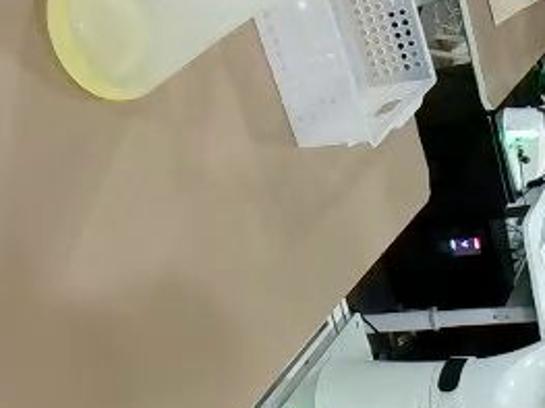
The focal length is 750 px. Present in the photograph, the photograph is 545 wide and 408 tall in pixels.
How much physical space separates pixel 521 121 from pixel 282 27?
1346 mm

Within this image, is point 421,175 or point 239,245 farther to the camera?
point 421,175

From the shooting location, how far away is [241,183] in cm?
58.4

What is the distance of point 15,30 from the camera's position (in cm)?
41.0

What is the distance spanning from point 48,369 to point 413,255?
2571 mm

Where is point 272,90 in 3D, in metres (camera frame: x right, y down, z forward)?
(-0.002, -0.099, 0.647)

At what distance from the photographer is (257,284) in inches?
22.90

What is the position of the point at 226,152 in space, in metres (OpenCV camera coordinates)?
(-0.035, -0.040, 0.575)

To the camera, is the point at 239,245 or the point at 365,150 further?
the point at 365,150

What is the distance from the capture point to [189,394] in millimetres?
491

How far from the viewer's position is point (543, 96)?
230.1cm

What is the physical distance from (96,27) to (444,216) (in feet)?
8.076

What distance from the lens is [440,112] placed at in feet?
6.638

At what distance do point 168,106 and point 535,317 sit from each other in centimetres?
162.5

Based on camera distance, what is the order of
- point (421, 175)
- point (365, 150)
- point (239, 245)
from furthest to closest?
point (421, 175) → point (365, 150) → point (239, 245)

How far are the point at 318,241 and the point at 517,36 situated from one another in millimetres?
1608

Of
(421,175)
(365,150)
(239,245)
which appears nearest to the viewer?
(239,245)

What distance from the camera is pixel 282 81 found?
2.123 feet

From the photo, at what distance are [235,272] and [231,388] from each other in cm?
8.7

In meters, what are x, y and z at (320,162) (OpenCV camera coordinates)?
(0.044, -0.039, 0.701)

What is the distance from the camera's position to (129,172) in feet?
1.569

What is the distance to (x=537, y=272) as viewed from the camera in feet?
6.118
